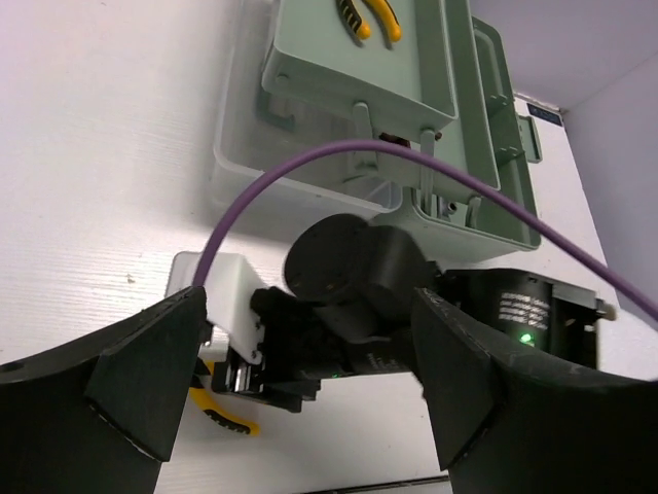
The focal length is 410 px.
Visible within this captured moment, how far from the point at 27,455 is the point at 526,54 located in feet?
3.19

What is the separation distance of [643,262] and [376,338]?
31.87 inches

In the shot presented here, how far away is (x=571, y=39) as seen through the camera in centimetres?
77.2

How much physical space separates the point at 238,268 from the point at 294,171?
0.29m

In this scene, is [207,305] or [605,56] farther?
[605,56]

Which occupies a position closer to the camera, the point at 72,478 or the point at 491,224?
the point at 72,478

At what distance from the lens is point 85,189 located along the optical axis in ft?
1.39

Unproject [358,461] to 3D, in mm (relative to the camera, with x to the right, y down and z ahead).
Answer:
(41, 234, 446)

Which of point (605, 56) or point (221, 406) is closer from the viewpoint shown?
point (221, 406)

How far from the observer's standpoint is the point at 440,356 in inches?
4.43

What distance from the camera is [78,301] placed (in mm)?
385

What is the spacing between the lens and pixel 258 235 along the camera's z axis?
0.49 m

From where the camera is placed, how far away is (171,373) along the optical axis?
0.384 feet

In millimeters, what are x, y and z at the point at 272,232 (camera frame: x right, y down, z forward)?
(-59, -23, 499)

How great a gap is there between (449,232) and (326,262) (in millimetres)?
325

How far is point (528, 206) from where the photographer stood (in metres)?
0.57

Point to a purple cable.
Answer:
(411, 154)

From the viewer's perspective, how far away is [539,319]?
213mm
